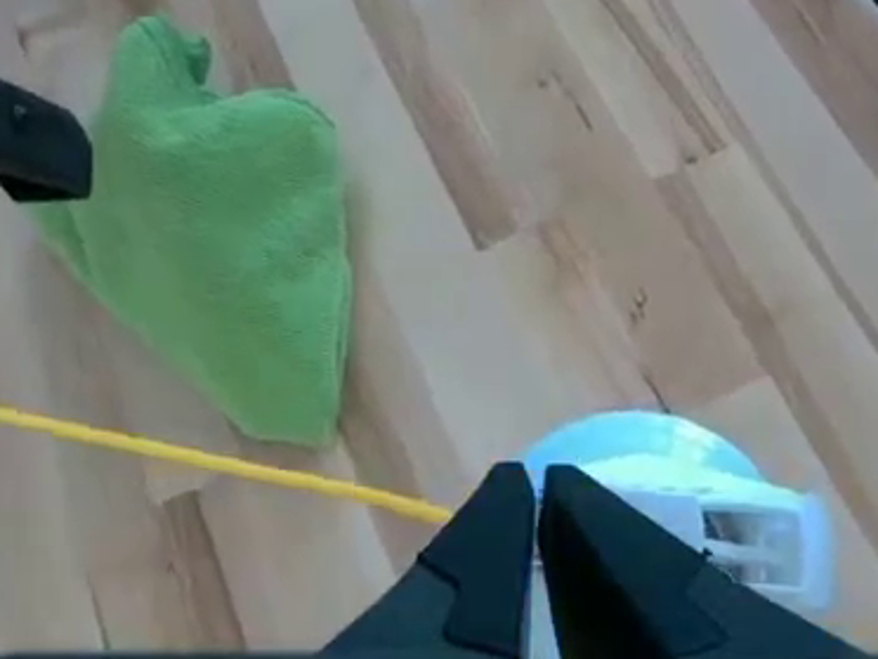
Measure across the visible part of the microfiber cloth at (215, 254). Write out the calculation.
Actual size: about 12.4 cm
Edge pixels: (158, 352), (306, 100)
Apparent size = sqrt((306 - 158)^2 + (352 - 100)^2) = 292 px
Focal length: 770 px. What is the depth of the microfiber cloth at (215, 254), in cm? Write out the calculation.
Depth = focal length * actual size / apparent size = 770 * 12.4 / 292 = 32.7 cm
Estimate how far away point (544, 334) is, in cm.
33.6
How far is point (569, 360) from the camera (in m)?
0.332
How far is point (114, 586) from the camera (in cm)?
32.8
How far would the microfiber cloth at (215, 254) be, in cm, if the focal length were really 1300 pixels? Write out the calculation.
Depth = focal length * actual size / apparent size = 1300 * 12.4 / 292 = 55.2 cm
